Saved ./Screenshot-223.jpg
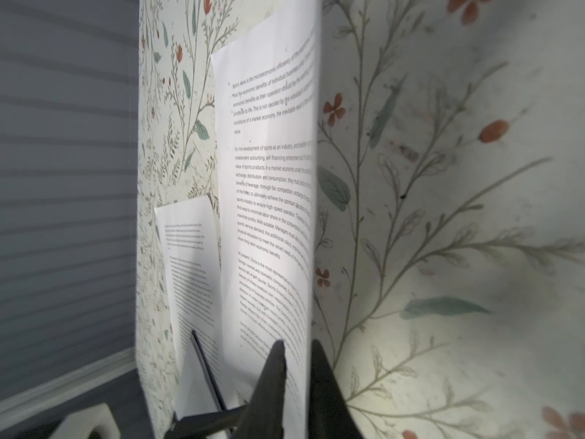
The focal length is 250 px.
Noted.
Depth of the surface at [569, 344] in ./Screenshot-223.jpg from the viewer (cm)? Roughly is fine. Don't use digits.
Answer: seven centimetres
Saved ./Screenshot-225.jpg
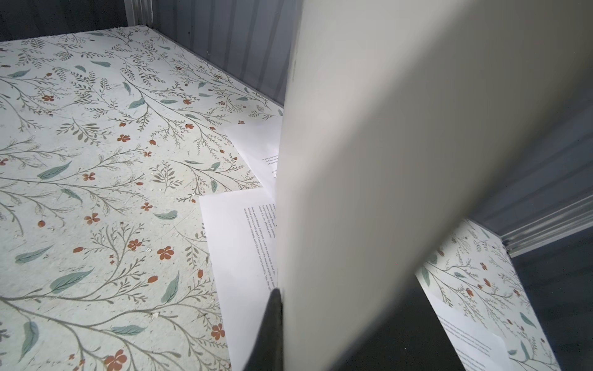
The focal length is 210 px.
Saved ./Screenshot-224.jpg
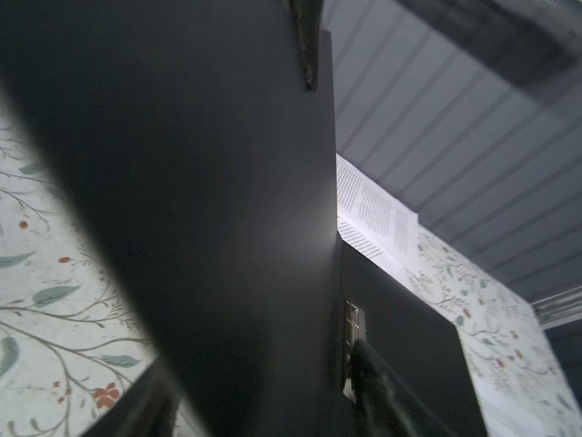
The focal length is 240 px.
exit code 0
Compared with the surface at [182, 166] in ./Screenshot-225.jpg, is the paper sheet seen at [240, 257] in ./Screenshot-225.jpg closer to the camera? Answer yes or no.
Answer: yes
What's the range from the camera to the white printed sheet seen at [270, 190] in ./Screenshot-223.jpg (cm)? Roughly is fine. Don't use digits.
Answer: seventeen centimetres
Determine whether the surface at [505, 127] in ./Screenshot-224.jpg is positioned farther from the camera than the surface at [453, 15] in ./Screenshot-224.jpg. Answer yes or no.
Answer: yes
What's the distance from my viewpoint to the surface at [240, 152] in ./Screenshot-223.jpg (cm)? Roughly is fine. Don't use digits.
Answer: twenty centimetres
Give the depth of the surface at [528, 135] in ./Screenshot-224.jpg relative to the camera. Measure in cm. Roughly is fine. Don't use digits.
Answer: forty-eight centimetres
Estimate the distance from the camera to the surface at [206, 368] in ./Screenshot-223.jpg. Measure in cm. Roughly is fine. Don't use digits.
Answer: thirty-one centimetres
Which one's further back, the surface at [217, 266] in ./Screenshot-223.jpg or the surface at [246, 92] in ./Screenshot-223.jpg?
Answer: the surface at [217, 266] in ./Screenshot-223.jpg
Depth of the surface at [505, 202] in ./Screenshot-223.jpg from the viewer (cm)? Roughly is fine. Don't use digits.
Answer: eight centimetres
